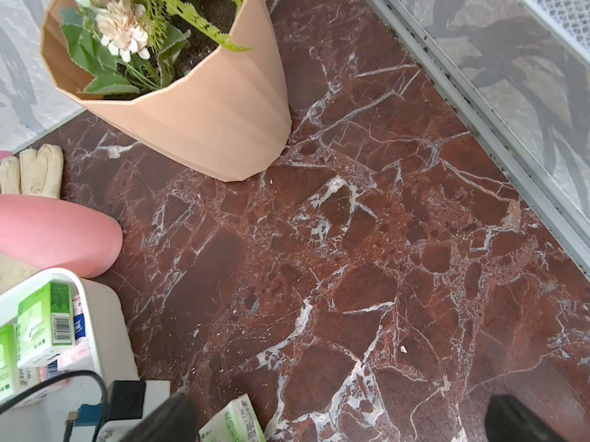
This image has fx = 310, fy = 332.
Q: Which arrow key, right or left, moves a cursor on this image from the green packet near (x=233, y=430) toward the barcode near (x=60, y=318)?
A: Left.
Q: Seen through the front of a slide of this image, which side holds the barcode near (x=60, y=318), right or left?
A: Left.
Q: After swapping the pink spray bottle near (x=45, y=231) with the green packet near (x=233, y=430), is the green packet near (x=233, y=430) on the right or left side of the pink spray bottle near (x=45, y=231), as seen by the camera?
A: Left.
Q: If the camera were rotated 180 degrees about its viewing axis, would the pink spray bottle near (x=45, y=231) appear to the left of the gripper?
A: No.
